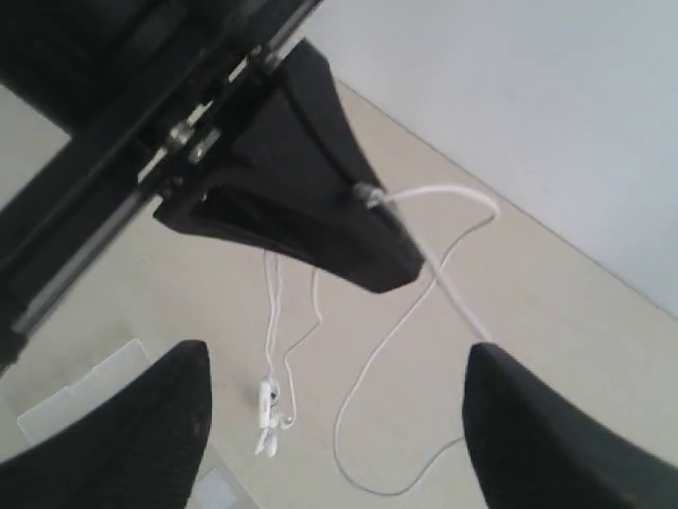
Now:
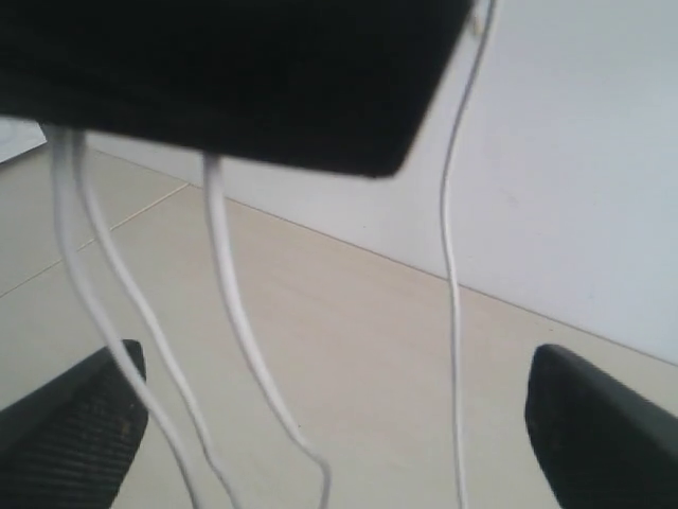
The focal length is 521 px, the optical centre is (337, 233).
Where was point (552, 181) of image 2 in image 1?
[550, 90]
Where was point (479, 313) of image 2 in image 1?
[454, 183]
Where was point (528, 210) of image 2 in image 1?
[522, 108]
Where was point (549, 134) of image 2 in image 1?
[562, 48]
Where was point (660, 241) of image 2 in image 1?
[615, 162]
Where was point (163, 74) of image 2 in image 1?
moved
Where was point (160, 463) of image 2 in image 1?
[176, 241]
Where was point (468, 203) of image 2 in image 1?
[475, 87]
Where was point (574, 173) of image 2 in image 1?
[571, 88]
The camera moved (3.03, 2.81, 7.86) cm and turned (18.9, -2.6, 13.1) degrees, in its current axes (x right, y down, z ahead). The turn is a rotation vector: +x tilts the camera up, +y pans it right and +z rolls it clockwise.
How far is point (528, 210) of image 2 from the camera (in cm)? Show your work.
Match in image 1: (522, 108)
Lens distortion: small
Without the rotation = (522, 108) rotated by (-18.9, 2.6, -13.1) degrees = (529, 240)
Disparity in y = 240 - 210 = 30 px
Pixels from centre = 240 - 233 = 7 px
Depth = (focal length * move down - pixels from centre * move ahead) / disparity = (521 * 2.81 - 7 * 7.86) / 30 = (1464.01 - 55.02) / 30 = 1408.99 / 30 = 47.0 cm
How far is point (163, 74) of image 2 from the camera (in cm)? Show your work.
Match in image 1: it moved, so can't triangulate
Depth ~ 5.9 cm
